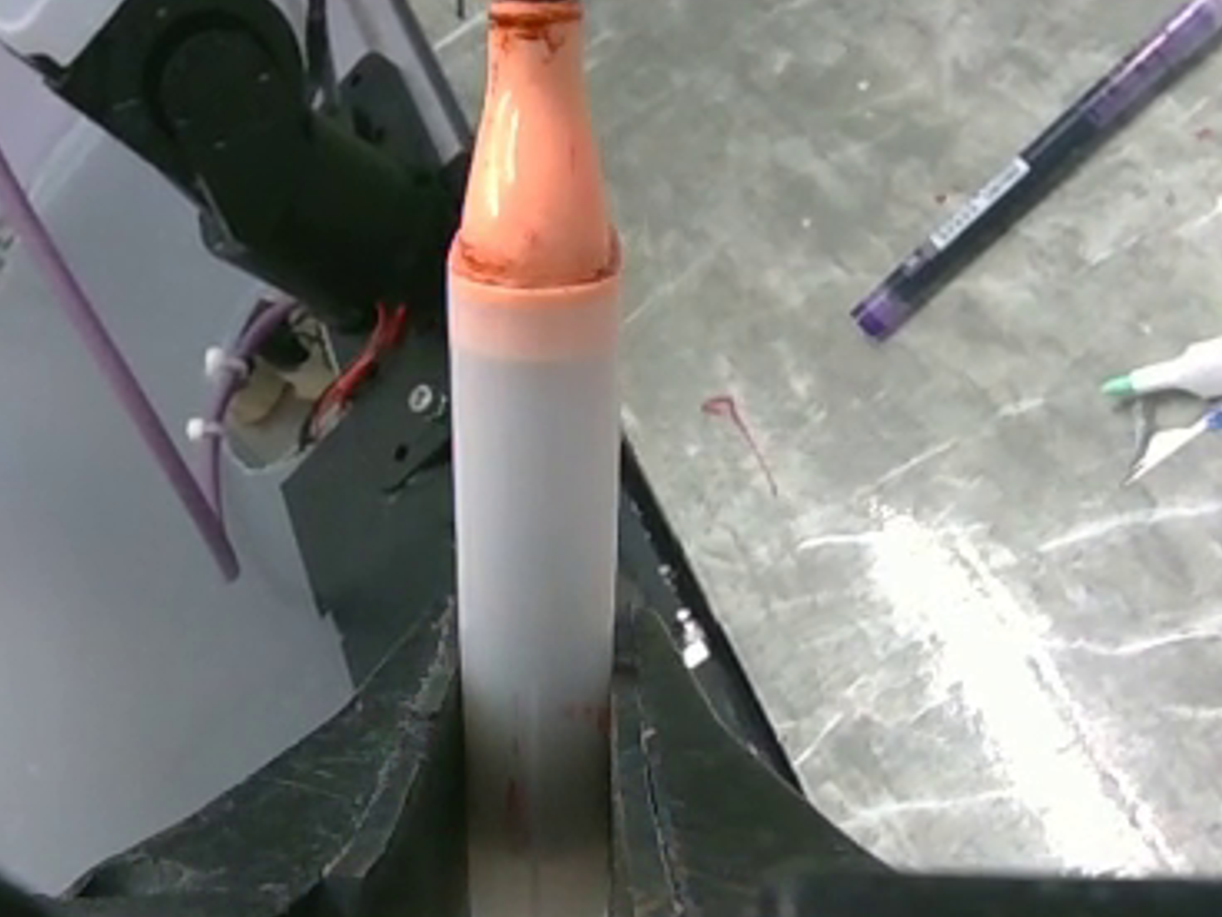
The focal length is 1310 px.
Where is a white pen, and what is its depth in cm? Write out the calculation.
Position in the image: (529, 450)
Opposite edges: (453, 468), (615, 468)
Size in pixels = 615 - 453 = 162 px
True size ≈ 1.4 cm
Distance = focal length · true size / size in pixels = 1310 · 1.4 / 162 = 11.3 cm
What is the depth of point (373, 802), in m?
0.088
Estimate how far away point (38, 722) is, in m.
0.554
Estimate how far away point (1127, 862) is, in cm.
27.1
